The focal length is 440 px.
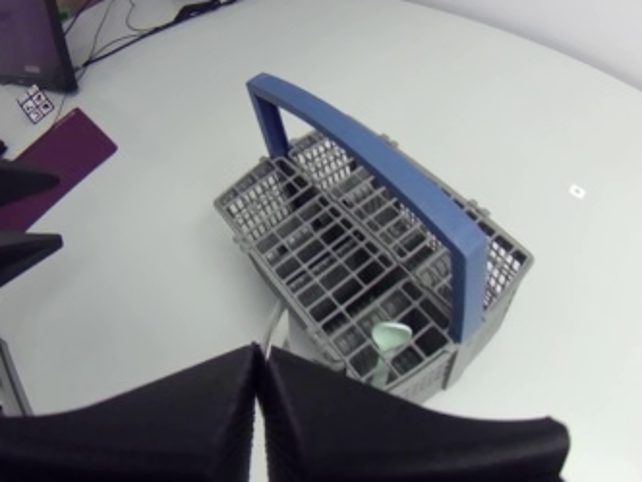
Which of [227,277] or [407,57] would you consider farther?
[407,57]

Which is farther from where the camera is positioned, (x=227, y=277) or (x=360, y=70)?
(x=360, y=70)

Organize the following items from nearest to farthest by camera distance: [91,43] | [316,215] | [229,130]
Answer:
[316,215]
[229,130]
[91,43]

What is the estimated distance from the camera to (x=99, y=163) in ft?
2.090

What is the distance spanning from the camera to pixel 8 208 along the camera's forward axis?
634mm

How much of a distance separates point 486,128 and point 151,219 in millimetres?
444

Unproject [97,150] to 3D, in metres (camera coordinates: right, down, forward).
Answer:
(-0.371, -0.155, 0.660)

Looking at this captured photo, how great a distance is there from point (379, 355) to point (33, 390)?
423mm

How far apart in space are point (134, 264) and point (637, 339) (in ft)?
1.847

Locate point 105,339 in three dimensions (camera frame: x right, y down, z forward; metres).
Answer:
(-0.241, 0.113, 0.446)

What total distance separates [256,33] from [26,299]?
619mm

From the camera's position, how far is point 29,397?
1.367 feet

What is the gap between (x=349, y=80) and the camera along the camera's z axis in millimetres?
622

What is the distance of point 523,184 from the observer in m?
0.459

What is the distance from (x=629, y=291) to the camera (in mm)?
363

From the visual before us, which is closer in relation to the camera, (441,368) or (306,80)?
(441,368)

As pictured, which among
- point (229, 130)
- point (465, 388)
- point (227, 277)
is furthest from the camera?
point (229, 130)

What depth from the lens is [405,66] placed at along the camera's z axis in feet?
2.023

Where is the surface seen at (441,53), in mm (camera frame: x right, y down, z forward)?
(194, -288, 623)

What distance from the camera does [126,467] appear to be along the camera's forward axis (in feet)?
0.117

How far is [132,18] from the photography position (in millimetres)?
1000

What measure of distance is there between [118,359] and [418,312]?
33.1 cm

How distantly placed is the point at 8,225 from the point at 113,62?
0.461 meters
